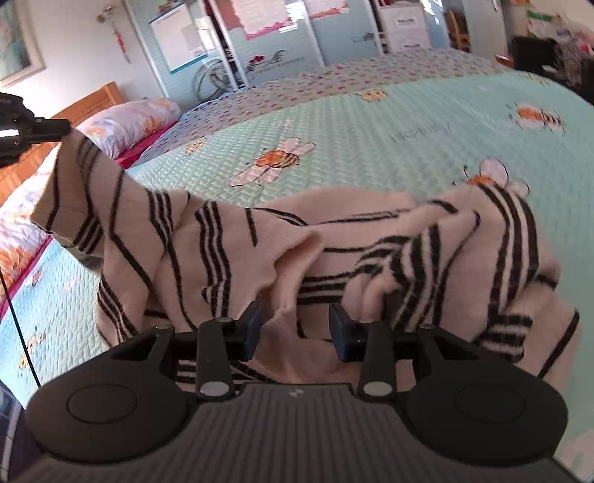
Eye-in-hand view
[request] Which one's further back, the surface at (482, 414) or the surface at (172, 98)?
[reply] the surface at (172, 98)
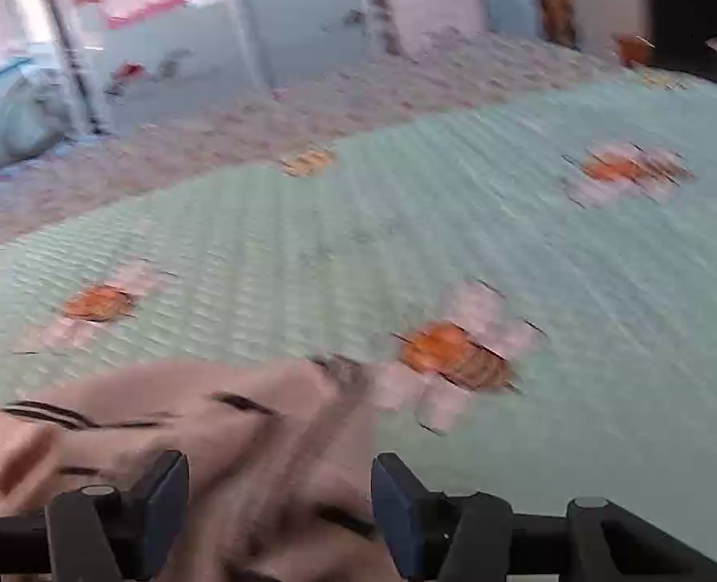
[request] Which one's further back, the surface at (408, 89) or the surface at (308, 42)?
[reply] the surface at (308, 42)
